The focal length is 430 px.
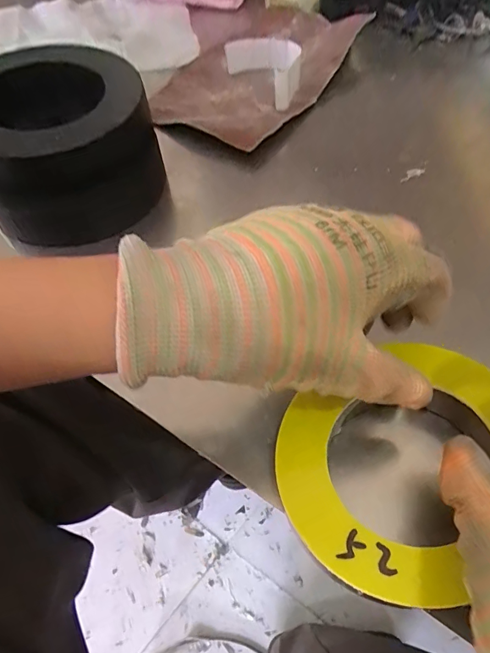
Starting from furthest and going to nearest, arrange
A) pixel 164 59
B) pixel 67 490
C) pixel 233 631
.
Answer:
1. pixel 233 631
2. pixel 164 59
3. pixel 67 490

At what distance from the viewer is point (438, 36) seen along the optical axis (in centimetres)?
52.0

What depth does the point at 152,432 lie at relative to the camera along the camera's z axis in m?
0.375

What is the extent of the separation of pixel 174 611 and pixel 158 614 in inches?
1.35

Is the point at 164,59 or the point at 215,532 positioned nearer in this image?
the point at 164,59

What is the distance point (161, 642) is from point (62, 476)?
639 mm

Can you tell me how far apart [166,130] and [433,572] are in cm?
41.3

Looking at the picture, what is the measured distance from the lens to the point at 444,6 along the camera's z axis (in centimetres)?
52.0

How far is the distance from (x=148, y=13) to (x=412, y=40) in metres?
0.276

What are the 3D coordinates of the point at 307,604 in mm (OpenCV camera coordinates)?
(122, 566, 752)

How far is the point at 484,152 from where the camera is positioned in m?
0.653

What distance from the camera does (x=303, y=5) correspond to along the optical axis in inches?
21.86

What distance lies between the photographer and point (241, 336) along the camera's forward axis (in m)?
0.165

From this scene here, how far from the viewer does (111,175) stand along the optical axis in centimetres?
36.8

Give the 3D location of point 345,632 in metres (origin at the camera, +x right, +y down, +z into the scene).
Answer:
(0.155, 0.484, 0.569)

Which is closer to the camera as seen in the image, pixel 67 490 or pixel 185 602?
pixel 67 490

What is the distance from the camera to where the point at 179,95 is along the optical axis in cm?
47.3

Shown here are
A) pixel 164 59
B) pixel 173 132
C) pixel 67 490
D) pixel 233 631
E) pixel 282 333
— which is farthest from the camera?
pixel 233 631

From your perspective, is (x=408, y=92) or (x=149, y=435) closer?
(x=149, y=435)

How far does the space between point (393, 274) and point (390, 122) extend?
44.7 centimetres

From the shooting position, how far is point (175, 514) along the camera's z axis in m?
0.905

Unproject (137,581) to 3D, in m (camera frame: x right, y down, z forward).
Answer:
(-0.228, 0.541, 0.825)

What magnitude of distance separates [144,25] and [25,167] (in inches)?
11.26
